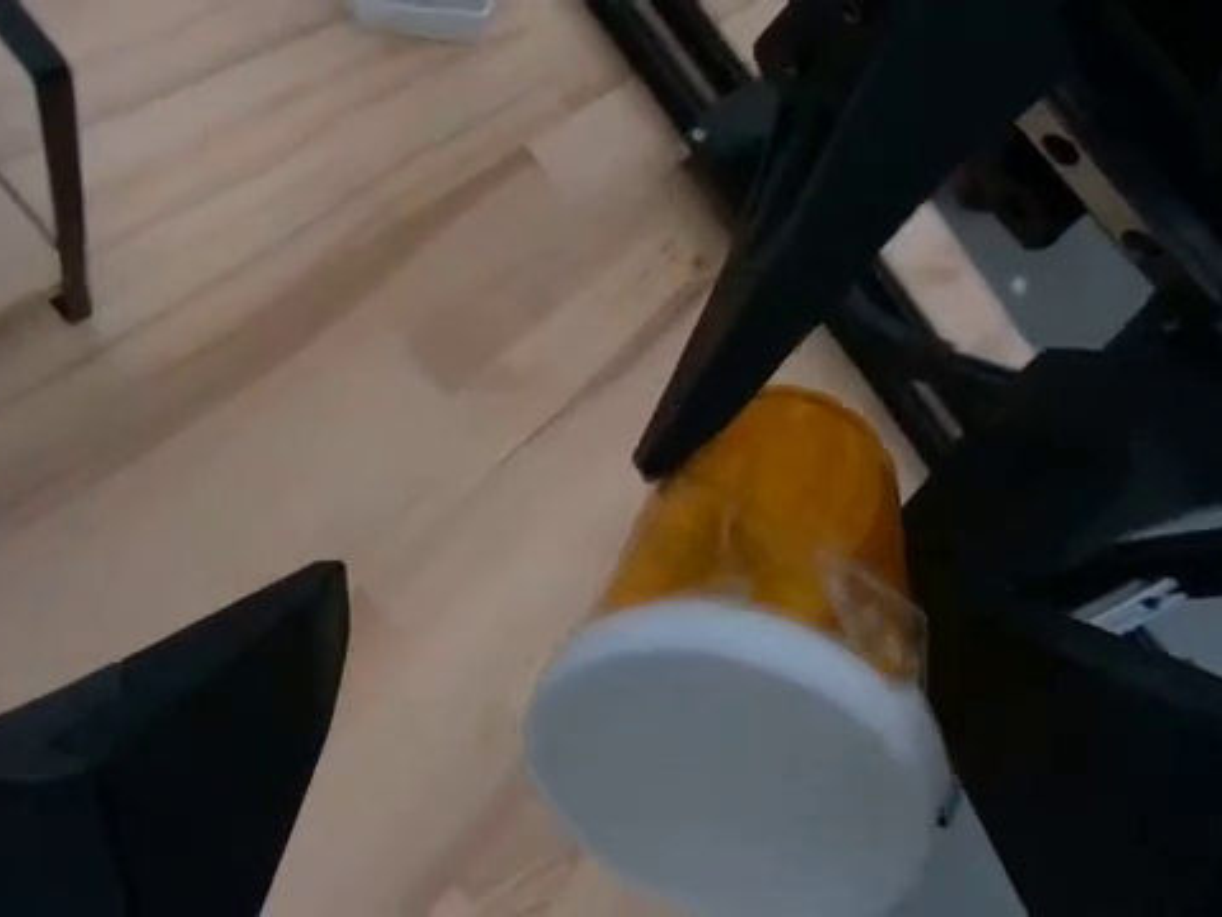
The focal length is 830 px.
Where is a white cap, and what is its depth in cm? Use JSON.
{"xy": [737, 755], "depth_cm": 8.6}
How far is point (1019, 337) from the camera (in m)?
0.713
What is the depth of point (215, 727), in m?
0.072
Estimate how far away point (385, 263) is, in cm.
45.5
